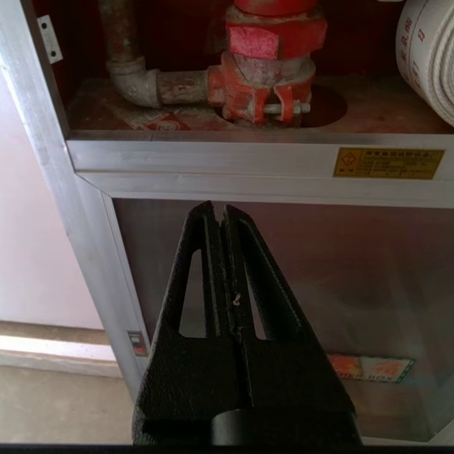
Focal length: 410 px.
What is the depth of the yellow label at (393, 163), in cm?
35.8
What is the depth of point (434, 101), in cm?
35.4
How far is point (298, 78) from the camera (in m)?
0.374
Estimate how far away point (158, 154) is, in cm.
39.4
